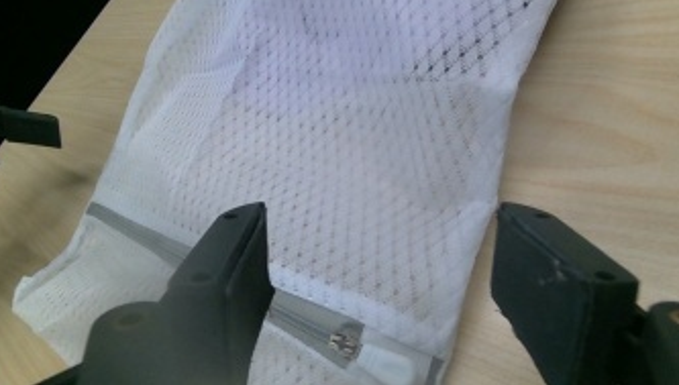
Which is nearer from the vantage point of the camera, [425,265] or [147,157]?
[425,265]

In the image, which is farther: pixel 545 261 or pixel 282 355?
pixel 282 355

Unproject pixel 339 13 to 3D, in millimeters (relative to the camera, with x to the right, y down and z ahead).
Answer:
(0, -88, 220)

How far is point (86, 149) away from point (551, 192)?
1.229 ft

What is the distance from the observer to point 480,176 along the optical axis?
16.3 cm

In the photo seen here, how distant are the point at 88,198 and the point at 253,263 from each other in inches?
12.17

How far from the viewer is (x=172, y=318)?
7.0 centimetres

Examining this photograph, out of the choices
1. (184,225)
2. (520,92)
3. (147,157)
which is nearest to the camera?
(520,92)

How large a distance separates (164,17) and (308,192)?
324 mm

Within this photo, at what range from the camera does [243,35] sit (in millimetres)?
278

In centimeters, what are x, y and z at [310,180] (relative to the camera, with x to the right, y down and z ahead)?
(-1.4, -0.6, 21.2)

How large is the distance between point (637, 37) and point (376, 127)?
10.7 centimetres

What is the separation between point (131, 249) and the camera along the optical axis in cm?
27.3

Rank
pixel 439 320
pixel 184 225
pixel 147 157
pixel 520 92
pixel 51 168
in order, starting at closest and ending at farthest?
pixel 439 320
pixel 520 92
pixel 184 225
pixel 147 157
pixel 51 168

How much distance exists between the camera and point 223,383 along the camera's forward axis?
7.5 cm

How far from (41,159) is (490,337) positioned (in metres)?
0.45

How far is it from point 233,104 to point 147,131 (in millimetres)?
82

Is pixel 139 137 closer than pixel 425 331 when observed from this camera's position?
No

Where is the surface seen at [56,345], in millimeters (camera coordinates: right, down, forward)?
(-175, 95, 270)

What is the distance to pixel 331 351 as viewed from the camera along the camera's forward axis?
166mm

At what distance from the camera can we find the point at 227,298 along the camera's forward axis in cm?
7.2

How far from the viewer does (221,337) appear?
7.3 centimetres

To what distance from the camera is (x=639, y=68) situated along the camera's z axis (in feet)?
0.54
